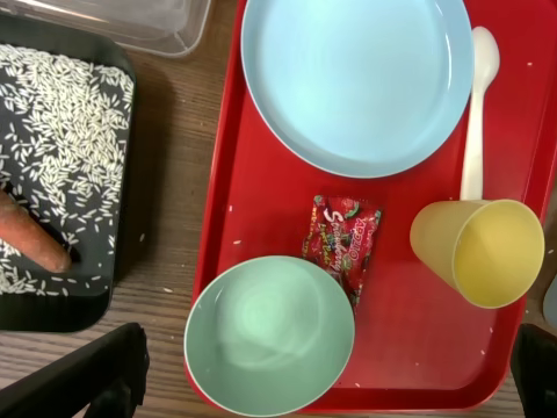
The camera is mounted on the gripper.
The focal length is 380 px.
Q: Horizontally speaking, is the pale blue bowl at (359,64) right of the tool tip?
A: Yes
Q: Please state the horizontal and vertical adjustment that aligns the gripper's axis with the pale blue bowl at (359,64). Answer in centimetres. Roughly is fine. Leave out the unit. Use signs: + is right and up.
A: 2, 4
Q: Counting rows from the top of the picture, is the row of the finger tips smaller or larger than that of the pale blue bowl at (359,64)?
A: Larger
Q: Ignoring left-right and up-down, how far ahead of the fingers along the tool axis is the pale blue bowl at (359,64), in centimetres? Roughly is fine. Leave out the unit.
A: 25
